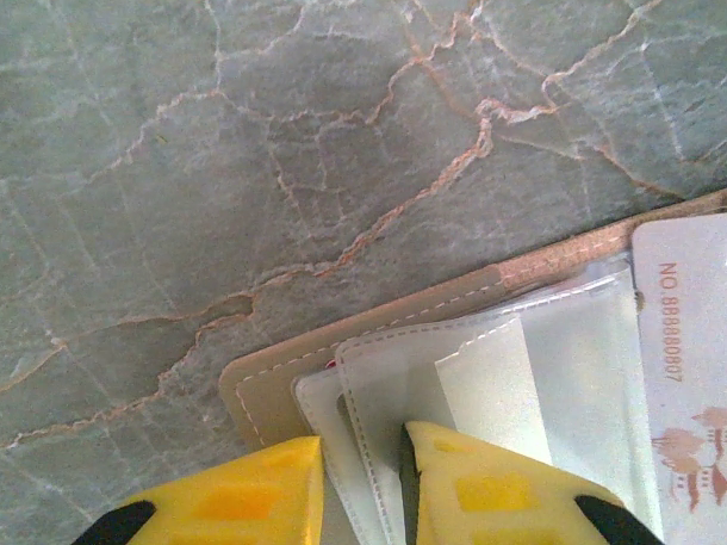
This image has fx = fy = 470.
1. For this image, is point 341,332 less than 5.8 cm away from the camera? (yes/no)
no
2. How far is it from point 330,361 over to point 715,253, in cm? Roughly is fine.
8
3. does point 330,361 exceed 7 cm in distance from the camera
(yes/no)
yes
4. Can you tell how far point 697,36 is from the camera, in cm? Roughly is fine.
8
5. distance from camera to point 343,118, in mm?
80
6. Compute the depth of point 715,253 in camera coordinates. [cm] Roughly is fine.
9
